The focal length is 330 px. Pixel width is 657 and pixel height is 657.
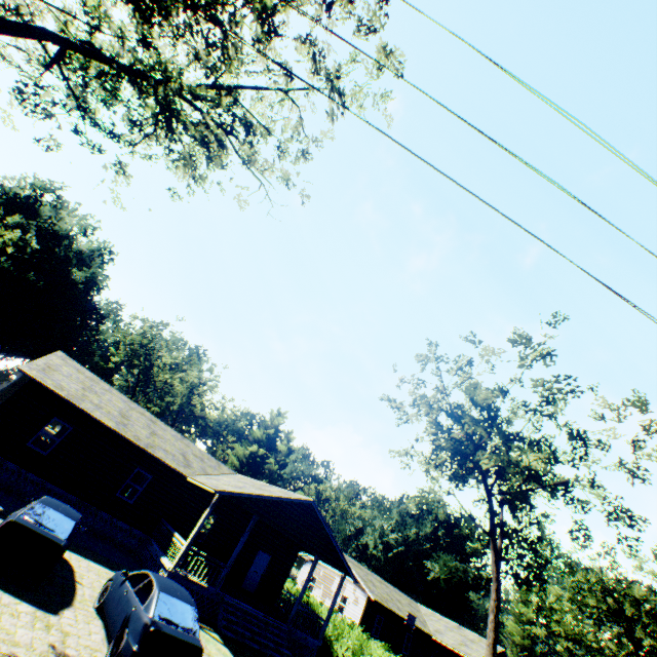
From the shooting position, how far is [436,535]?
55.1 meters

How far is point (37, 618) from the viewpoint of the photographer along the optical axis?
790cm

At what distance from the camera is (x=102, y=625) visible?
930 cm

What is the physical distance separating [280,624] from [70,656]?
13.1 meters

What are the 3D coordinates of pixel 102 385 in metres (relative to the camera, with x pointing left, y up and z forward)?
(14.97, -3.77, 21.72)

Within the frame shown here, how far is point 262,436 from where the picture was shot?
206ft

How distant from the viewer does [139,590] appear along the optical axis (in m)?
9.21

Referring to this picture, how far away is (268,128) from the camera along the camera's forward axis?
51.8 ft

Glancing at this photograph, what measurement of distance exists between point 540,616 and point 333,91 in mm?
86655

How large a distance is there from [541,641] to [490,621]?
86781mm

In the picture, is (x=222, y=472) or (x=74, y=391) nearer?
(x=74, y=391)

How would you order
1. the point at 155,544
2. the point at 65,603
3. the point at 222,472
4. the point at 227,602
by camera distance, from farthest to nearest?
the point at 222,472
the point at 155,544
the point at 227,602
the point at 65,603

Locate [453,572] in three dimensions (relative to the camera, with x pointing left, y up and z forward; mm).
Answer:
(-17762, -34720, 46781)

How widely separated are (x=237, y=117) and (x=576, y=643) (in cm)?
8709

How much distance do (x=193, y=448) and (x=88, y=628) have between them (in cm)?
1617

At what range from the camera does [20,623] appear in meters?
7.36

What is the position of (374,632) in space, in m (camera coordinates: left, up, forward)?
(-5.25, -34.95, 37.72)

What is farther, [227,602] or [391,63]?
[227,602]

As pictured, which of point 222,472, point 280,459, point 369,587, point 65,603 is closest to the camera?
point 65,603

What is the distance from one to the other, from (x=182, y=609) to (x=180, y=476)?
1237cm

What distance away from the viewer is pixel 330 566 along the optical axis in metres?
21.8

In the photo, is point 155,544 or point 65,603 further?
point 155,544

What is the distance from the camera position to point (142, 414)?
890 inches
